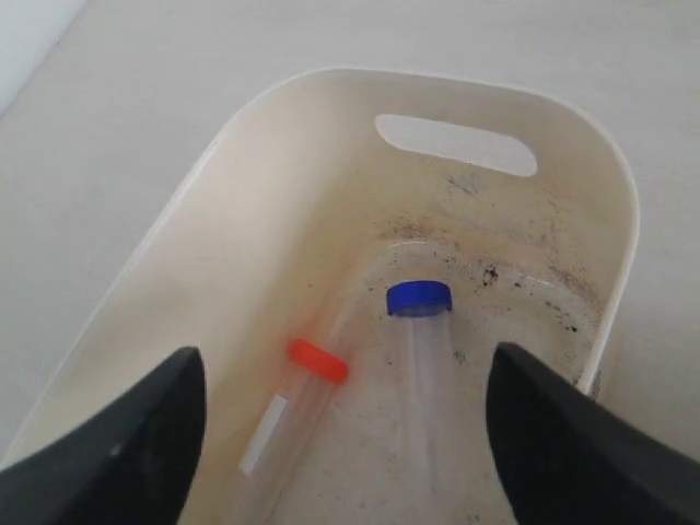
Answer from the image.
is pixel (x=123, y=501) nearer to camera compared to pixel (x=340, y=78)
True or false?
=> true
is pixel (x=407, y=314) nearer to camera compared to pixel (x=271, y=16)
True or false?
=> true
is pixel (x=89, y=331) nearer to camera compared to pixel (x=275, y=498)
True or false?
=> true
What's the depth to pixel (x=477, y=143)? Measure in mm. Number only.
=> 223
